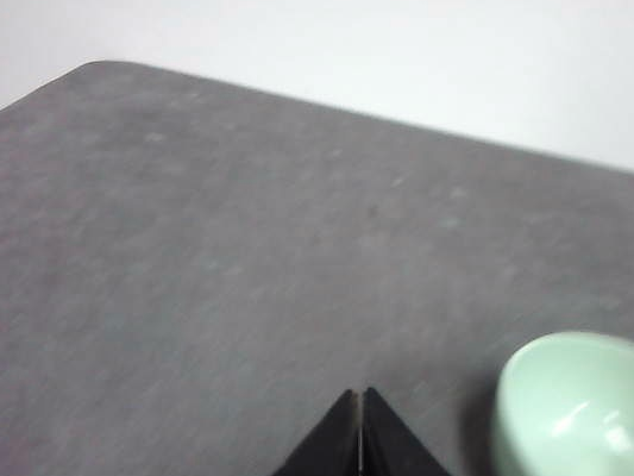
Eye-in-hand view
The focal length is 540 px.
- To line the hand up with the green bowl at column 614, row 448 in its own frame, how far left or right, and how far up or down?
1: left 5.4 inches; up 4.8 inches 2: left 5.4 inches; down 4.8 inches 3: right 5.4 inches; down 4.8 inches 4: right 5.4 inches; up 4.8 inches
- 3
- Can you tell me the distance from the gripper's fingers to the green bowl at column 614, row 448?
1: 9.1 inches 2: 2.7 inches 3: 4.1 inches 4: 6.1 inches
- 1
